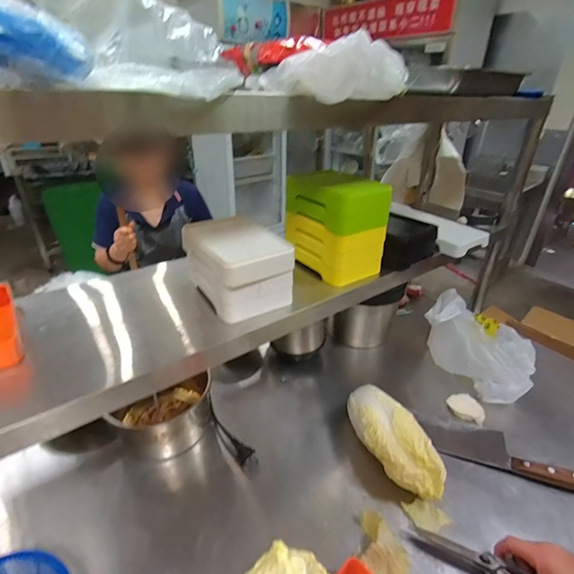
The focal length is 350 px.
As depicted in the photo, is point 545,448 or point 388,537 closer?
point 388,537

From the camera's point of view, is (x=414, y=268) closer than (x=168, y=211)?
Yes

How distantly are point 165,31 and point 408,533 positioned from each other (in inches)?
29.66

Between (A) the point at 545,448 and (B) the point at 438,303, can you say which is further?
(B) the point at 438,303

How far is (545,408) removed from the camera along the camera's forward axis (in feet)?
2.385

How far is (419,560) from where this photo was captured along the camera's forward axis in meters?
0.504

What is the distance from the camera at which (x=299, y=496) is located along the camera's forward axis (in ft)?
1.942

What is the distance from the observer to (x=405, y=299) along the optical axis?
1126 millimetres

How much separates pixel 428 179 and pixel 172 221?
0.950 m

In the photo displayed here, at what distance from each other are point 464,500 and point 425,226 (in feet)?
1.657

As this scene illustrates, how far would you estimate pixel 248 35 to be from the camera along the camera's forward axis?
234.9cm

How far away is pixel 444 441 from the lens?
2.194 feet

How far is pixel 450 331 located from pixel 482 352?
0.256ft

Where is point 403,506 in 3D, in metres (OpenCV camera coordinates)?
(0.192, 0.362, 0.569)

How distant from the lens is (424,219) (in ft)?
3.020

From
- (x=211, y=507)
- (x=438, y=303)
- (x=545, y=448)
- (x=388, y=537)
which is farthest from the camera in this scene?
(x=438, y=303)

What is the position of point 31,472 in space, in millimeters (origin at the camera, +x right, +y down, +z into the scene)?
(-452, 327, 619)

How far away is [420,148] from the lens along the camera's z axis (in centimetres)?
102.3

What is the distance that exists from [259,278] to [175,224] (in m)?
1.015

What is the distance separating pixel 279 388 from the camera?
0.775 metres

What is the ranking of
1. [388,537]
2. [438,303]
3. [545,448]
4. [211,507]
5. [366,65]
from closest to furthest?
[366,65] < [388,537] < [211,507] < [545,448] < [438,303]

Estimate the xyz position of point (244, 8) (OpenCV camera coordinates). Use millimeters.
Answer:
(-275, -1818, 2276)

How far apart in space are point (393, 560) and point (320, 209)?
53.5 cm
